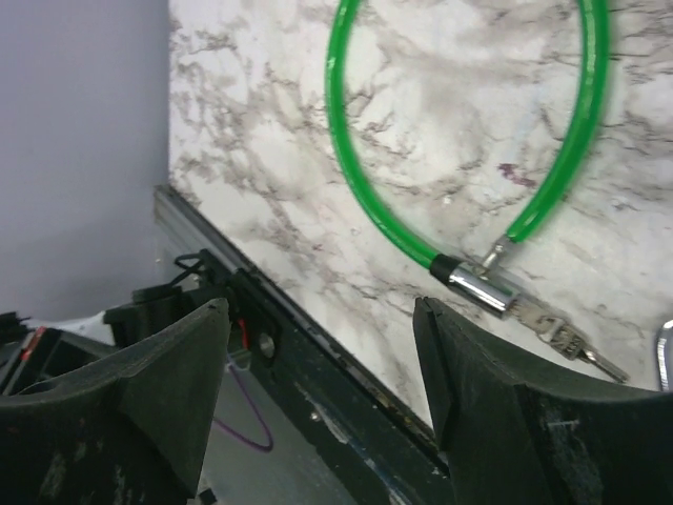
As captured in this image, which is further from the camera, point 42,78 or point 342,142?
point 42,78

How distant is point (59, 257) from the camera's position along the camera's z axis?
65.2 cm

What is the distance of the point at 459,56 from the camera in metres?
0.253

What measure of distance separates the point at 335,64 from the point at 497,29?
0.133 m

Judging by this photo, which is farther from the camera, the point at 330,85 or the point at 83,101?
the point at 83,101

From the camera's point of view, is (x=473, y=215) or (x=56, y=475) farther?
(x=473, y=215)

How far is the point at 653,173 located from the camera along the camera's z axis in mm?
192

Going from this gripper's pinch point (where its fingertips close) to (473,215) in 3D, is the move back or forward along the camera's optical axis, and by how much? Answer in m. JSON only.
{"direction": "forward", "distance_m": 0.117}

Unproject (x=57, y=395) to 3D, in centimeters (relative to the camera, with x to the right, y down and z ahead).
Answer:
(-4.7, 2.3, 6.7)

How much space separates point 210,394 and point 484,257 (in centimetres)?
19.3

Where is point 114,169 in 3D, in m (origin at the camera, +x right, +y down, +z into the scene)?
(-0.354, -0.134, 0.641)

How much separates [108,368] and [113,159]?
2.128 ft

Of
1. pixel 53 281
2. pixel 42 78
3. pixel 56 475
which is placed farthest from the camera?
pixel 53 281

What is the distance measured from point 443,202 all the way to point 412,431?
201mm

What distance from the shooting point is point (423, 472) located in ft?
1.143

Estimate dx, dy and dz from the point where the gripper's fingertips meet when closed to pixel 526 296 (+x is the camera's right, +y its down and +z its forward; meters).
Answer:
(0.120, 0.005, 0.101)

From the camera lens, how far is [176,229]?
669mm

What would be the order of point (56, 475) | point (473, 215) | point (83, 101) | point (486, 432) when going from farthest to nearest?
point (83, 101), point (473, 215), point (486, 432), point (56, 475)

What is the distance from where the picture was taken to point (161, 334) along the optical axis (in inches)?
4.30

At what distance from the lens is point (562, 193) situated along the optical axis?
0.218 m

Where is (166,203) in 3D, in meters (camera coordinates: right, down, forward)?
(-0.286, -0.086, 0.679)

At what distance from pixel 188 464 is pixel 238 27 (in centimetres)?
43.7

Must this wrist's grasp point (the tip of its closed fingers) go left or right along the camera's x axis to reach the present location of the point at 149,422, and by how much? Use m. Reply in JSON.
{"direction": "left", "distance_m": 0.035}

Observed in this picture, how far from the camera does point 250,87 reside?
0.429 metres

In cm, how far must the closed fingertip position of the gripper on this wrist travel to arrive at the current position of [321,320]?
27.0

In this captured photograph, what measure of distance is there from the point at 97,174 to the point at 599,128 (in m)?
0.661

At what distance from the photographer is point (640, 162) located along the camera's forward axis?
0.194 meters
